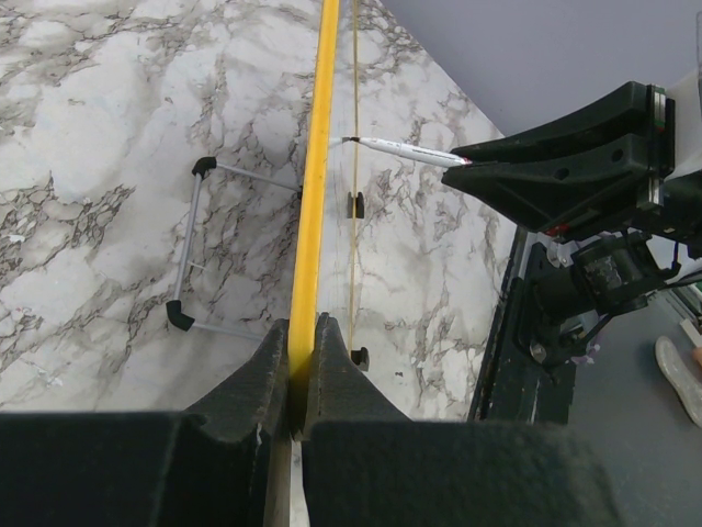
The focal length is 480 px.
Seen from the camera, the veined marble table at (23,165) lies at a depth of 32 cm.
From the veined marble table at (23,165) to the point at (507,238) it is 57 cm.
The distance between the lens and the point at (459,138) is 70 cm.
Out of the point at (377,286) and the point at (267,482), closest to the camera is the point at (267,482).
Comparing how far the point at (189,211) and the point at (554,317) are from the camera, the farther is the point at (554,317).
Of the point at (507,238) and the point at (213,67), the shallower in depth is the point at (213,67).
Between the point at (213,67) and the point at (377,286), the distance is 27 cm.
